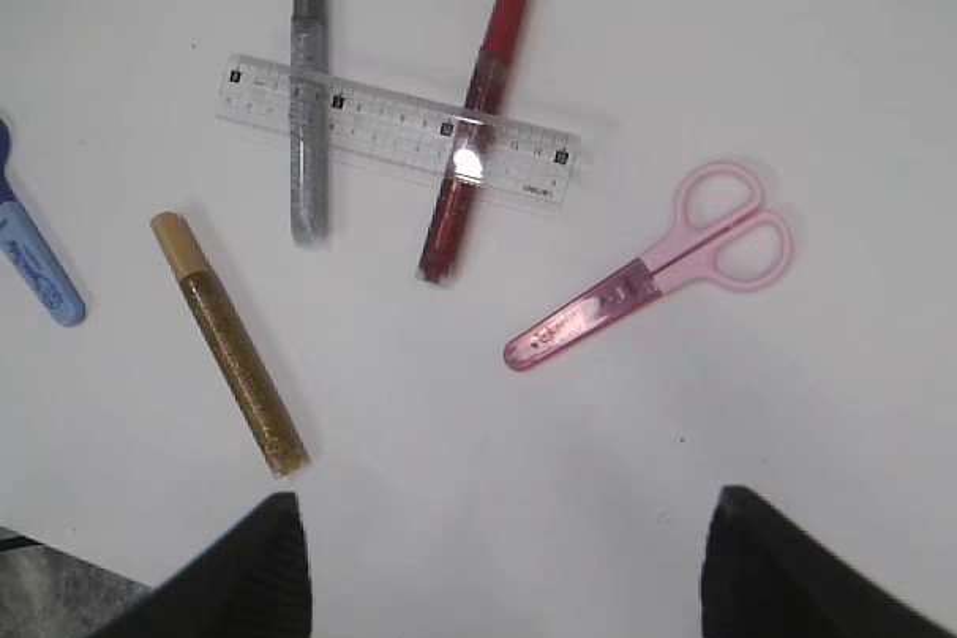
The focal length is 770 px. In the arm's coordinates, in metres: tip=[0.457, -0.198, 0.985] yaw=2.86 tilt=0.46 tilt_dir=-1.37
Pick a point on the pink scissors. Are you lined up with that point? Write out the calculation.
Pink scissors: at (634, 292)
Where the gripper would land: (601, 398)
Error right in the picture ~ 0.013 m
Error up in the picture ~ 0.043 m
Picture right, in the arm's axes = (cos(yaw), sin(yaw)) = (cos(2.86), sin(2.86)) = (-0.961, 0.278)
Picture up, in the arm's axes = (-sin(yaw), cos(yaw)) = (-0.278, -0.961)
Move = error right * picture right + error up * picture up = 0.013 * (-0.961, 0.278) + 0.043 * (-0.278, -0.961) = (-0.024, -0.038) m
Goal = tip + move = (0.457, -0.198) + (-0.024, -0.038) = (0.433, -0.236) m
Length of the move = sqrt((-0.024)**2 + (-0.038)**2) = 0.045 m
Lined up (within 0.02 m)? 0.045 >= 0.02, so no
